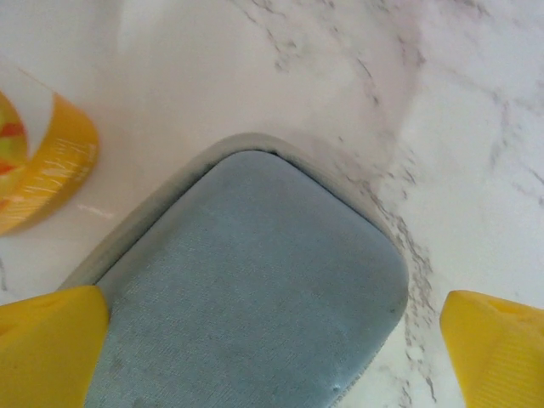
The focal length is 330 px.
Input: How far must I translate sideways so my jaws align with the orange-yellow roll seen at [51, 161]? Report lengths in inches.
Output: Looks like 2.8 in to the left.
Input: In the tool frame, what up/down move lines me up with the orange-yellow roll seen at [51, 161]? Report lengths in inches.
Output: The TCP, moving up or down in the gripper's own frame to center on the orange-yellow roll seen at [51, 161], needs to go 1.3 in up.
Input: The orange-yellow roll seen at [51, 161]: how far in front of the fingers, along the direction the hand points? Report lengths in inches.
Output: The orange-yellow roll seen at [51, 161] is 1.1 in ahead.
